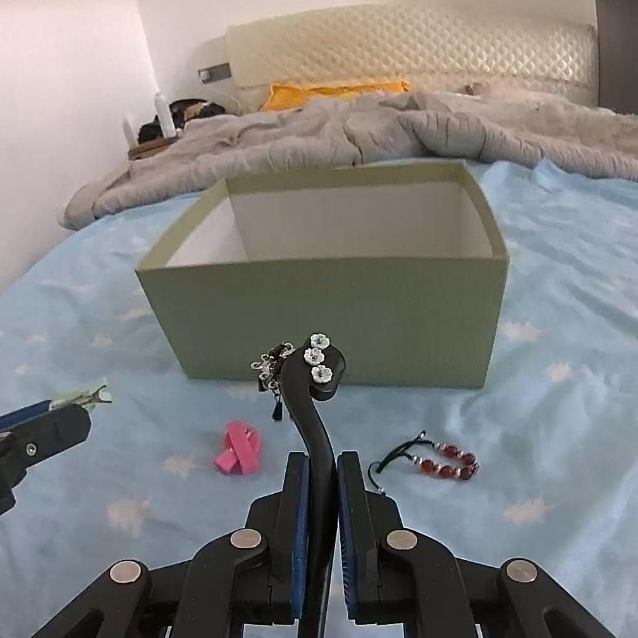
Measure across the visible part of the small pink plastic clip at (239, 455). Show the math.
True size ≈ 3.3 cm
Edge pixels: (233, 473), (250, 425)
Apparent size = √((250 - 233)² + (473 - 425)²) = 51 px
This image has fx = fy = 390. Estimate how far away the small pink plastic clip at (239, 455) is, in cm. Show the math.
Distance from the camera = focal length × true size / apparent size = 390 × 3.3 / 51 = 25.2 cm
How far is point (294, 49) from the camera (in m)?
1.296
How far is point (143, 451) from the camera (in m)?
0.255
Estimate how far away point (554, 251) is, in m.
0.372
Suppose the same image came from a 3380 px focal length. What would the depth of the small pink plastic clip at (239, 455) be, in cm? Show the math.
Distance from the camera = focal length × true size / apparent size = 3380 × 3.3 / 51 = 218.7 cm
